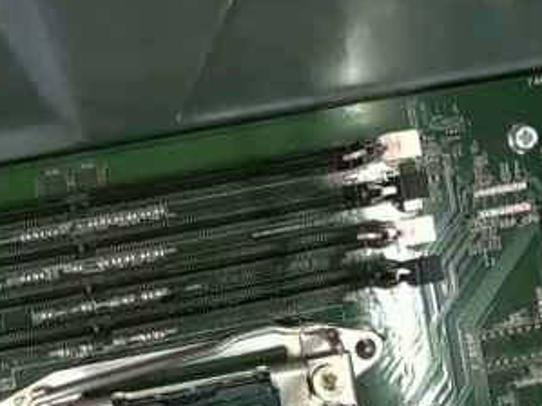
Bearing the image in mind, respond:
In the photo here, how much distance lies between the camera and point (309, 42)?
0.117 metres

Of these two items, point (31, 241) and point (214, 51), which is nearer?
point (214, 51)

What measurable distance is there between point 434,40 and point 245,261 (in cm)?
7.2

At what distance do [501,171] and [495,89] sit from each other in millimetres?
22

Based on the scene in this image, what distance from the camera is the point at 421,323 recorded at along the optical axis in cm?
19.4

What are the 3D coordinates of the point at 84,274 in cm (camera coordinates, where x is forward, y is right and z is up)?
(17.4, -4.6, -1.8)

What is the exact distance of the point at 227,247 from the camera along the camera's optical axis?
18.2cm

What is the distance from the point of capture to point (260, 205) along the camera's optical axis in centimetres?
18.4

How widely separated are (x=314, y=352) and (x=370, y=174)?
47 mm

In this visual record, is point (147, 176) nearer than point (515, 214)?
Yes

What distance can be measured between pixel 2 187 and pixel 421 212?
10.2 centimetres

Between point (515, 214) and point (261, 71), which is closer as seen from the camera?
point (261, 71)

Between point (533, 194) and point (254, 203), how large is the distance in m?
0.076

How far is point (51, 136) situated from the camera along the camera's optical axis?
0.160m

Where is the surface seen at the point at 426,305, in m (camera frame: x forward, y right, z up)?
(0.194, 0.040, -0.027)

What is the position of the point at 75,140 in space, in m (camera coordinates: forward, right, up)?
(0.165, -0.046, 0.015)

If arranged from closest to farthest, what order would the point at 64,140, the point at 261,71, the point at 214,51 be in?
the point at 214,51, the point at 261,71, the point at 64,140

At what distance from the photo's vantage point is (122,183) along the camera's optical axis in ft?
0.582

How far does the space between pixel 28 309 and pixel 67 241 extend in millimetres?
19

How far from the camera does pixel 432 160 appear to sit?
0.643ft

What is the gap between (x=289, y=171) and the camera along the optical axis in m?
0.185

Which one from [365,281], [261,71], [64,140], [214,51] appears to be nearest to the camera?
[214,51]

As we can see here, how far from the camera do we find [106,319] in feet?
0.574
